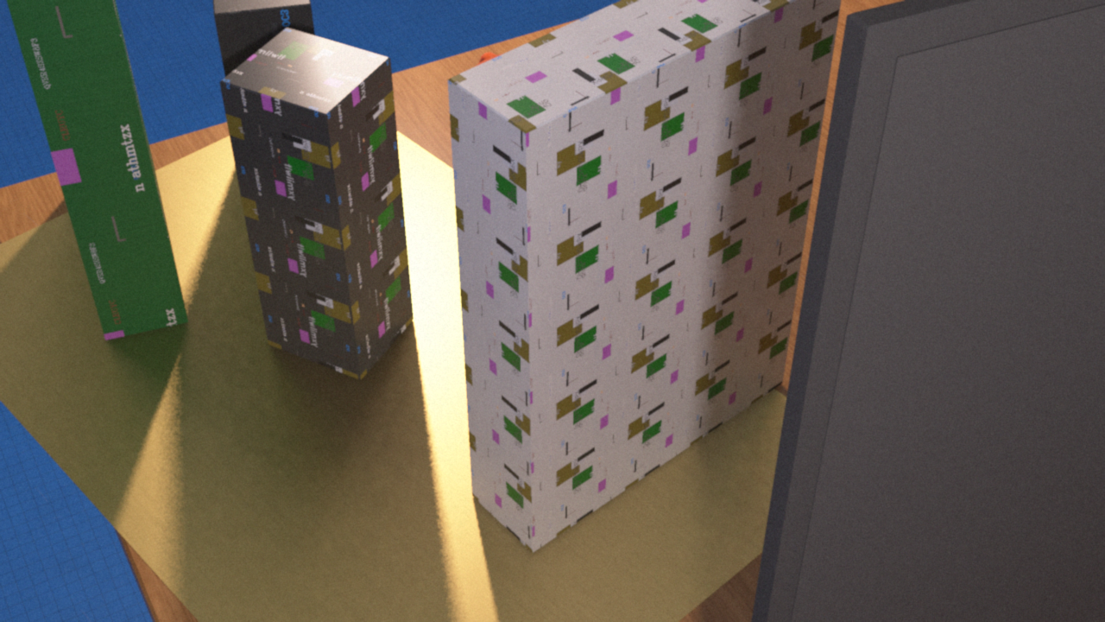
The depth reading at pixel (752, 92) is 71.7 cm.
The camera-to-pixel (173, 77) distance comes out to 245.2 cm.
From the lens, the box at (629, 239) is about 71.4 cm away.
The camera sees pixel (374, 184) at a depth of 85.1 cm.
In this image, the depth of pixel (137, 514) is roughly 83.6 cm.
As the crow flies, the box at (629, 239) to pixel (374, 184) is 20.3 cm.
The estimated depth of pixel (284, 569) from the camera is 80.7 cm.
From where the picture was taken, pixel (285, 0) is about 86.7 cm away.
